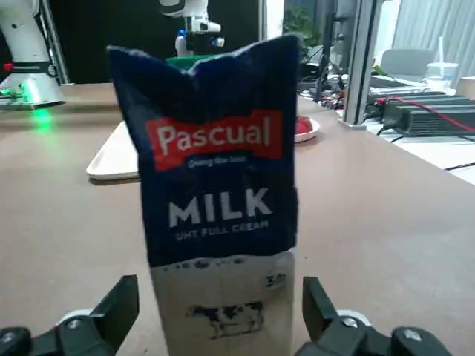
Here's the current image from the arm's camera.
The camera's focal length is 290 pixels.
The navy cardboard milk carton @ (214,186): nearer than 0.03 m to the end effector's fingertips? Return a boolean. false
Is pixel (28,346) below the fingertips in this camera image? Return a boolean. true
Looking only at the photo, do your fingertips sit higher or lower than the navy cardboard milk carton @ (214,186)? lower
